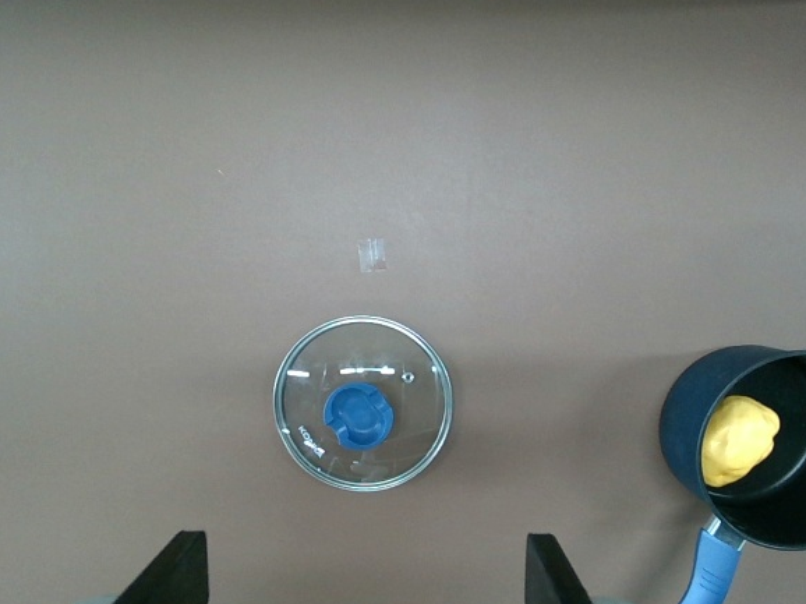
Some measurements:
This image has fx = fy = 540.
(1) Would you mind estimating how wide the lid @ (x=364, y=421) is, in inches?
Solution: Around 6.8 inches
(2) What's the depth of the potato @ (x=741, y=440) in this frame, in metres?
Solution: Around 0.472 metres
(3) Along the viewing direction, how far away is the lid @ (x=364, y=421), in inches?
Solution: Around 18.6 inches
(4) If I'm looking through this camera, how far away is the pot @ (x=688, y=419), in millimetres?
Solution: Around 468 millimetres
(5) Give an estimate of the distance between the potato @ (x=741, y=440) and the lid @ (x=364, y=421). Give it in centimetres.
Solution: Around 33.1 centimetres
